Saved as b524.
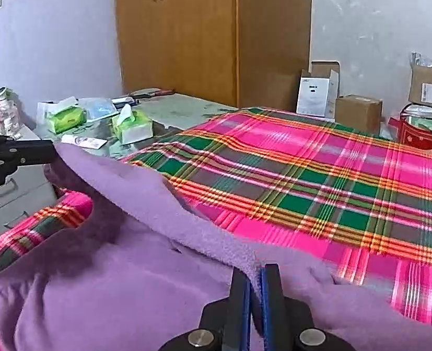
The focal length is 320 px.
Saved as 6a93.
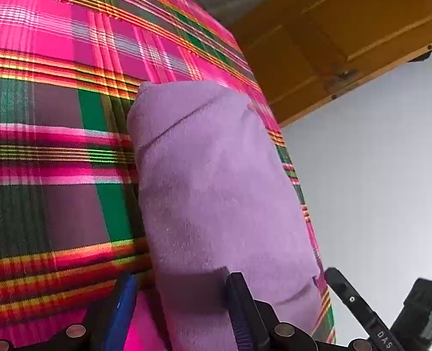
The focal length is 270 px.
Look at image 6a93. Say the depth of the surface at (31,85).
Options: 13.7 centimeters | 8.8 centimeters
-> 13.7 centimeters
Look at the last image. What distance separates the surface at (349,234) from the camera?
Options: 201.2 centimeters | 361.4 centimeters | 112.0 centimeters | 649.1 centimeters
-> 112.0 centimeters
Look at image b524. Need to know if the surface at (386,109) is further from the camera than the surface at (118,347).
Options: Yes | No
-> Yes
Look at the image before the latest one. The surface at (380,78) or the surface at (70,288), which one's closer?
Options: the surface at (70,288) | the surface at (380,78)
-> the surface at (70,288)
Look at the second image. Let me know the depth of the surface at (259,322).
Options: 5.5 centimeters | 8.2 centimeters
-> 8.2 centimeters
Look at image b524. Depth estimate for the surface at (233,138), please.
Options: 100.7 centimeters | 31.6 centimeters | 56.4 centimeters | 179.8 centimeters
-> 56.4 centimeters
